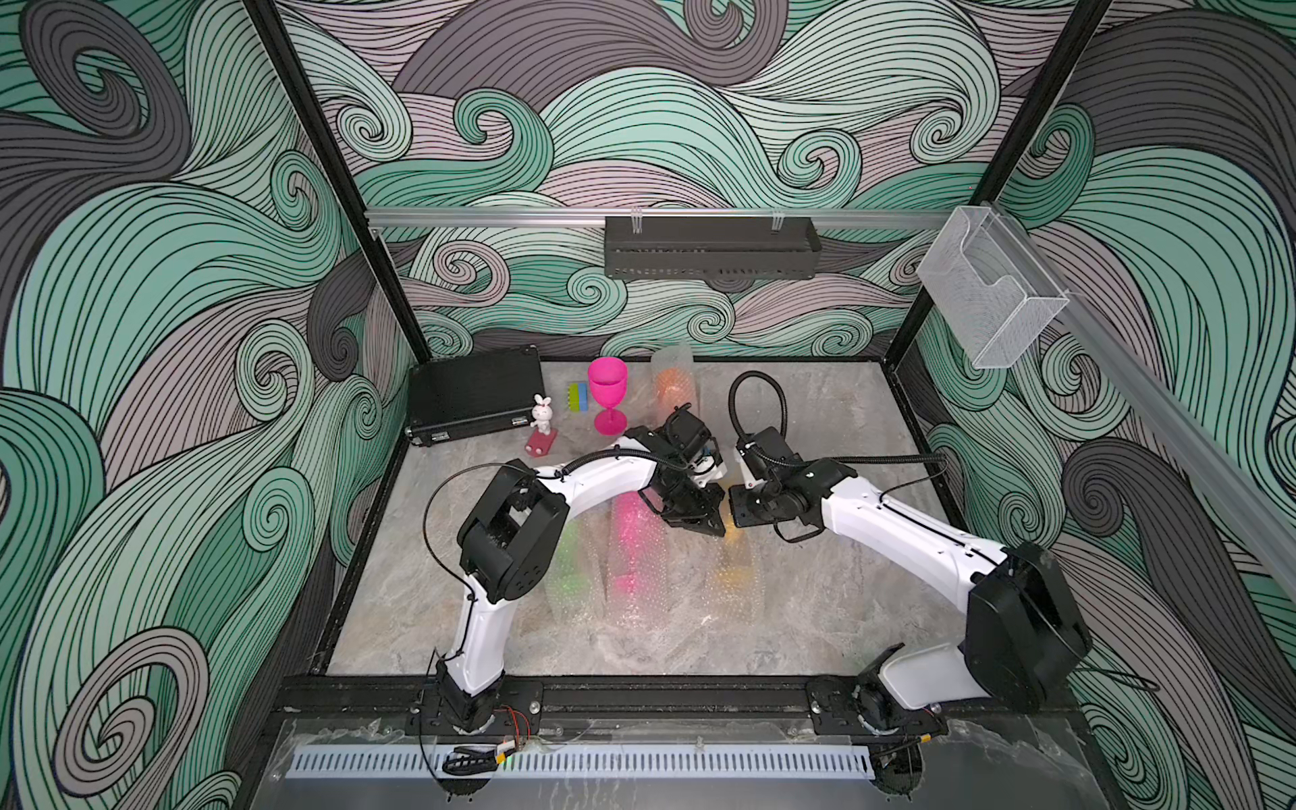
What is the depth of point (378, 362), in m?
1.066
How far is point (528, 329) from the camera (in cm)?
123.7
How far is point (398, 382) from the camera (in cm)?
115.2
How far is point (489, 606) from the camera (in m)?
0.540
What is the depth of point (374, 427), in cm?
104.7
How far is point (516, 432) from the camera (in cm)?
108.9
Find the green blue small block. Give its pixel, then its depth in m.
(576, 395), 1.145 m
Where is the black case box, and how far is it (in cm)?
(500, 389), 117.7 cm
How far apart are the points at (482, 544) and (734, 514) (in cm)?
39.9
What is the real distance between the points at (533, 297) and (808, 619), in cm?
87.8
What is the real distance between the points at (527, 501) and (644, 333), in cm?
72.2
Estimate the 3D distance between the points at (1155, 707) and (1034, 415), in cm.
42.7
